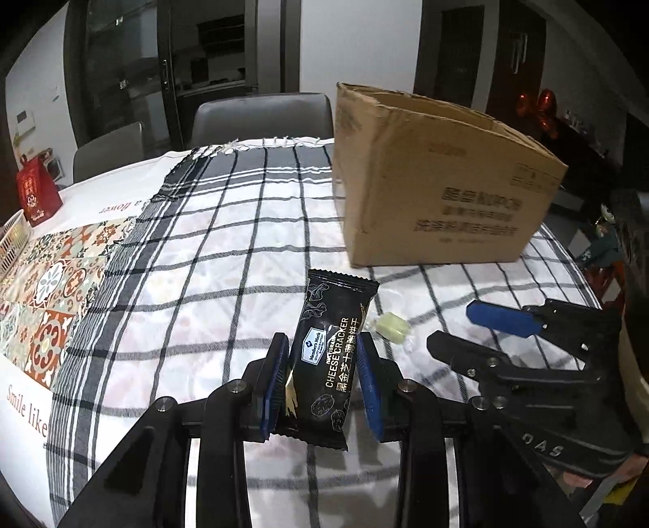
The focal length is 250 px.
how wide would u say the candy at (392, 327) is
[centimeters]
2.7 cm.

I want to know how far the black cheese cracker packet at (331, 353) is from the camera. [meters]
0.113 m.

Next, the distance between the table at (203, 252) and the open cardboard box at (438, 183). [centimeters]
23.4 cm.

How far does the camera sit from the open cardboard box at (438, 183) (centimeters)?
16.5 cm.

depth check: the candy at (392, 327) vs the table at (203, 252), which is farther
The table.

